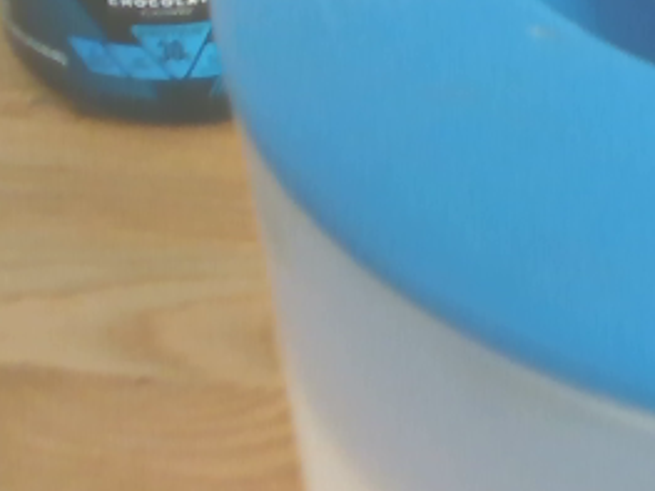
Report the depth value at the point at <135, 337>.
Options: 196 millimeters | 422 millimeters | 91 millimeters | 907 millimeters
422 millimeters
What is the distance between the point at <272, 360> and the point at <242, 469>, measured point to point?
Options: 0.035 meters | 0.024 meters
0.035 meters
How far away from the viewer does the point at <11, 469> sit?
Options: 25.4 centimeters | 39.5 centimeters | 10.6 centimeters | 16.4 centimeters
39.5 centimeters
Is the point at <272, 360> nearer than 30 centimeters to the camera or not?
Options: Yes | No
No
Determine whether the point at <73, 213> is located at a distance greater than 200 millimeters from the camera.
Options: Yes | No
Yes
